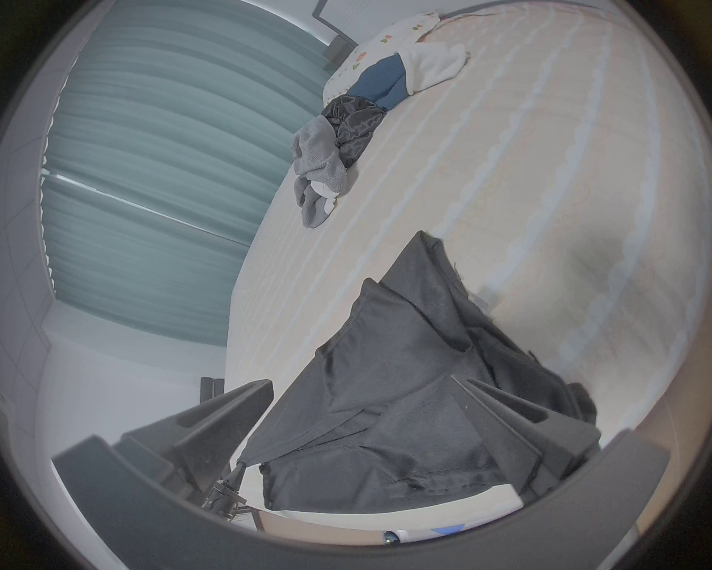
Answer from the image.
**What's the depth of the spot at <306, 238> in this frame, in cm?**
About 45.2 cm.

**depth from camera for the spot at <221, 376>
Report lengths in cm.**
209.2 cm, roughly.

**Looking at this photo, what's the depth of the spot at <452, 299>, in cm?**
The camera is 14.7 cm from the spot at <452, 299>.

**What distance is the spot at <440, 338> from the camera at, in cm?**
Its depth is about 14.5 cm.

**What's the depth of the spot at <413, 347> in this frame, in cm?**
Estimated at 16.0 cm.

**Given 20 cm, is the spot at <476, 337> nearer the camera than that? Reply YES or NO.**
YES

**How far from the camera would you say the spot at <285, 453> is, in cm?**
The depth is 27.3 cm.

